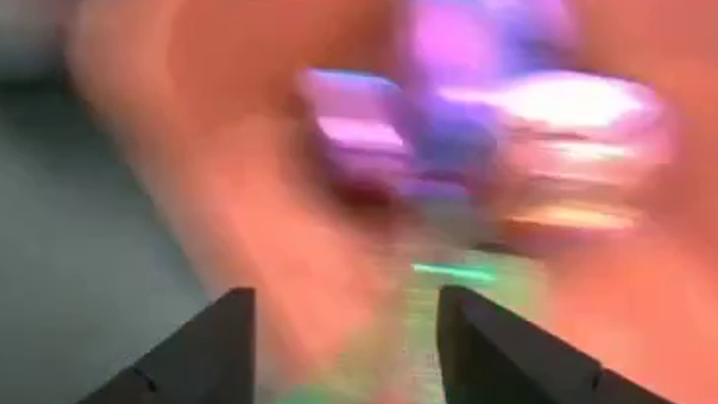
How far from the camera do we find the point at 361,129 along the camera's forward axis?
198 millimetres

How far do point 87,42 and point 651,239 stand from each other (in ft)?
0.683

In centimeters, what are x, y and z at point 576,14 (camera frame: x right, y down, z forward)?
(6.3, -5.5, 19.6)

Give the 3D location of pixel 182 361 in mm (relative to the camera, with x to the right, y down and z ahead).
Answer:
(-21, 19, 75)

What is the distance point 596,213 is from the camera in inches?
8.11

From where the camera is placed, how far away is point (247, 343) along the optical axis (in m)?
0.091

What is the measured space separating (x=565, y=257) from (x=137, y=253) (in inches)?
5.43

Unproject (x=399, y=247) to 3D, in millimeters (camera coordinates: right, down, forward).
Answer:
(12, 15, 209)

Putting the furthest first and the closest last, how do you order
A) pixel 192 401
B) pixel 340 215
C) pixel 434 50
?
pixel 340 215
pixel 434 50
pixel 192 401

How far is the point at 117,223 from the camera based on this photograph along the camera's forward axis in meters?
0.207

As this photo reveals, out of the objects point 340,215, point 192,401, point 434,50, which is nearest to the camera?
point 192,401

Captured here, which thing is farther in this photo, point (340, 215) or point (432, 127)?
point (340, 215)

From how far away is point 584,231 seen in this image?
20.9cm

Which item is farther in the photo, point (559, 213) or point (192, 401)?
point (559, 213)

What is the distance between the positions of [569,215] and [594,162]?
0.058 ft

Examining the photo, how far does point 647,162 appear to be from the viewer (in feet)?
0.657

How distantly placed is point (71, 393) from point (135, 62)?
0.103 m

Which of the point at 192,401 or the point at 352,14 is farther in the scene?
the point at 352,14

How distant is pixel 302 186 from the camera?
215 mm

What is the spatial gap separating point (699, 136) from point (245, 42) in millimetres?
129

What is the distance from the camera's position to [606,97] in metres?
0.194

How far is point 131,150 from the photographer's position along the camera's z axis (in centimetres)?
21.8

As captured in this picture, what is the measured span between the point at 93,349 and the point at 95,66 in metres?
0.106
